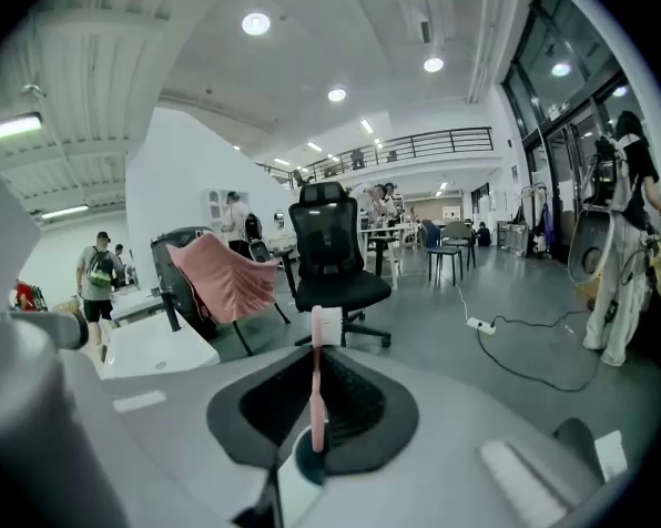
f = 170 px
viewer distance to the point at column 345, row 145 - 6.208 meters.
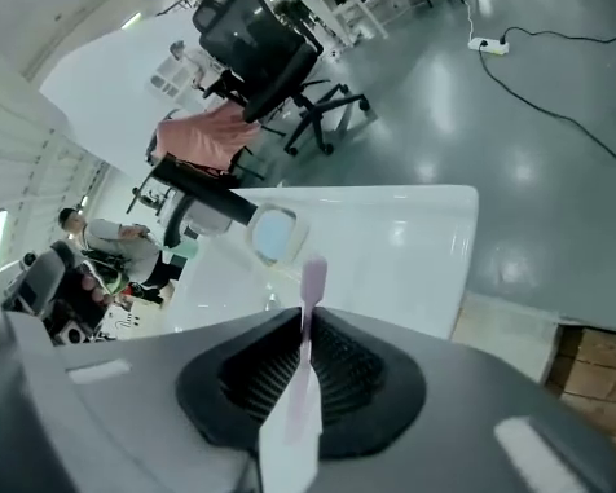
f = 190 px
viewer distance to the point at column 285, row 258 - 0.219 meters.
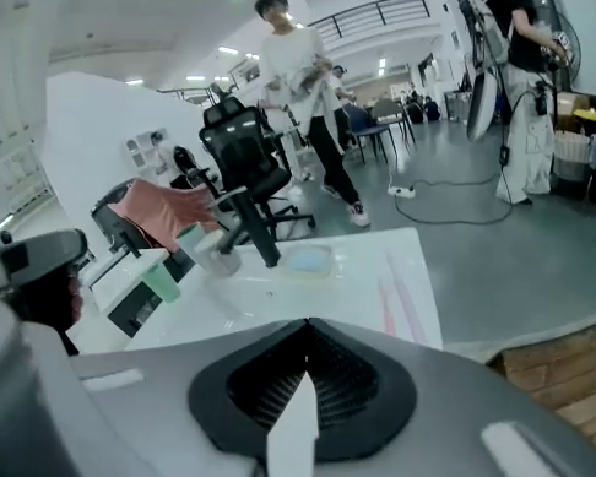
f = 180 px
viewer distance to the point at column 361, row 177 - 1.964 meters.
